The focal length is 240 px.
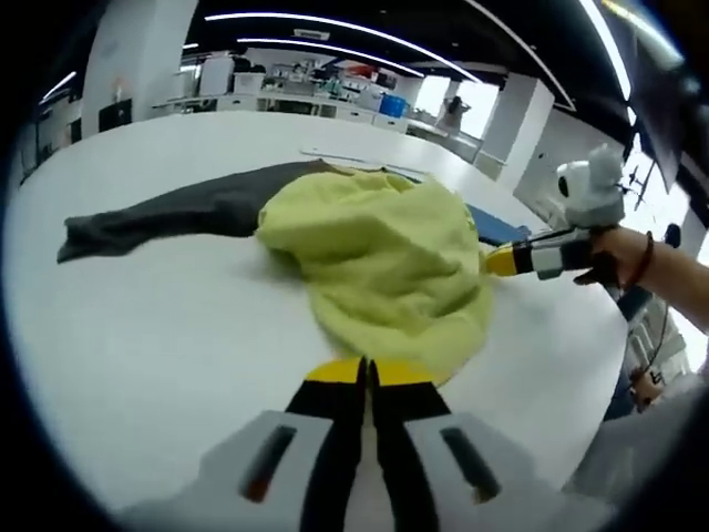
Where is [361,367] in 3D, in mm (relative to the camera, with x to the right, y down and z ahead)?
(-2, 54, 110)

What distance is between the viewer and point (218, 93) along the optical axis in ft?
4.771

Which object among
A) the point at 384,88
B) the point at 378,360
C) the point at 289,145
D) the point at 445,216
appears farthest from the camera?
the point at 384,88

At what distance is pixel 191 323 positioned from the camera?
11.6 centimetres

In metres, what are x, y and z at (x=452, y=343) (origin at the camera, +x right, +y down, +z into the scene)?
(0.063, 0.060, 0.154)

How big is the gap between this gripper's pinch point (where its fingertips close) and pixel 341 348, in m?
0.018

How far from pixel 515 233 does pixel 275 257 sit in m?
0.420

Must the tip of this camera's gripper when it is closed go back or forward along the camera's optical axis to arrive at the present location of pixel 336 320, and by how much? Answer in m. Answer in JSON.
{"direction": "forward", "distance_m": 0.024}

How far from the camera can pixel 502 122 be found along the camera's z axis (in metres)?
3.388

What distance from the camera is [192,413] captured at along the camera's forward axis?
0.252ft

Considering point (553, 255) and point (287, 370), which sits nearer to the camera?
point (287, 370)

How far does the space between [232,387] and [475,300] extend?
0.196m

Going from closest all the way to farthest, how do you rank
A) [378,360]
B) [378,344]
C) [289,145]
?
[378,360]
[378,344]
[289,145]

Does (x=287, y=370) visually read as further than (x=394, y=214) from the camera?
No

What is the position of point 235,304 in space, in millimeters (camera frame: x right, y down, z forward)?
(-87, 29, 139)

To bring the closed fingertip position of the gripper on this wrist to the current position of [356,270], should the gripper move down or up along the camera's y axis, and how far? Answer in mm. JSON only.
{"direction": "up", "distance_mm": 44}

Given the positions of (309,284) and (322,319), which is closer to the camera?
(322,319)

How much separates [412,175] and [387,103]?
2.487m

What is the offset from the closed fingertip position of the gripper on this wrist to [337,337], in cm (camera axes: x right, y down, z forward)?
(-1.5, -0.2, 1.8)

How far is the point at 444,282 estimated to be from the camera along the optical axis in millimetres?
165

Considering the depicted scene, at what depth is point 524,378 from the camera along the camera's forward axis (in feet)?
0.482

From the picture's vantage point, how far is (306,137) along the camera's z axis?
499mm

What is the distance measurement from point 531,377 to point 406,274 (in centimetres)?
15.1

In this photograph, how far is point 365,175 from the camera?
0.311 meters

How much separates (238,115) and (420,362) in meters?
0.910

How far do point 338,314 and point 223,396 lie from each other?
0.091 m

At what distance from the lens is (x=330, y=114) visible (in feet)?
6.945
